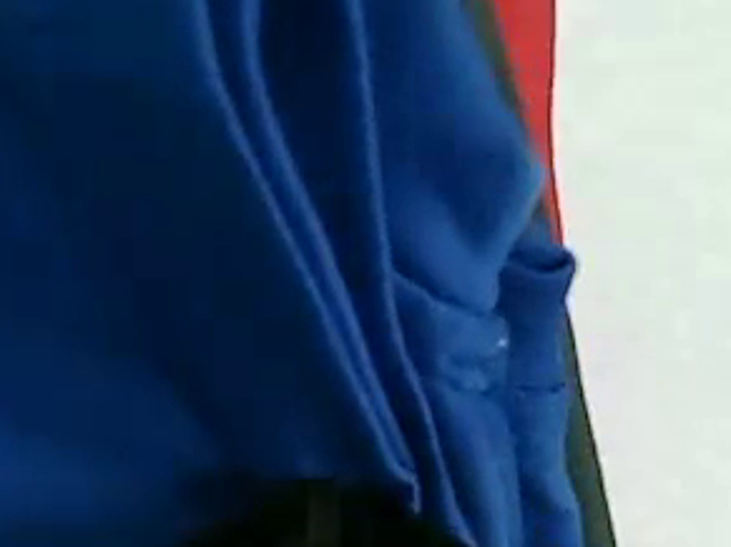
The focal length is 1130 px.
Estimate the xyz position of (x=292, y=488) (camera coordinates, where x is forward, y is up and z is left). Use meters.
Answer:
(0.133, -0.025, 0.009)

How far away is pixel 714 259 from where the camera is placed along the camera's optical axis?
19.1 centimetres

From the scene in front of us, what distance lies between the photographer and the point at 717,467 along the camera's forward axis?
0.187m

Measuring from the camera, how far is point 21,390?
5.42 inches

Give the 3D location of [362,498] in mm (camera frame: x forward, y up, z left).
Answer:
(132, -26, 0)

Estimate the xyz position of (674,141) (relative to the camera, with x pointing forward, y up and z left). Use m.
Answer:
(0.192, 0.022, -0.052)

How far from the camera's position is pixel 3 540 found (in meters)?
0.137

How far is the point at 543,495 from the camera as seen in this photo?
15.6 centimetres

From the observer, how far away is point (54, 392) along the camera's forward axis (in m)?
0.138

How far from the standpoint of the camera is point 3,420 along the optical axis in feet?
0.452

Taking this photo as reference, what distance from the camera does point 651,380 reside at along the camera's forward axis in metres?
0.188

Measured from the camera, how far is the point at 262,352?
0.428ft
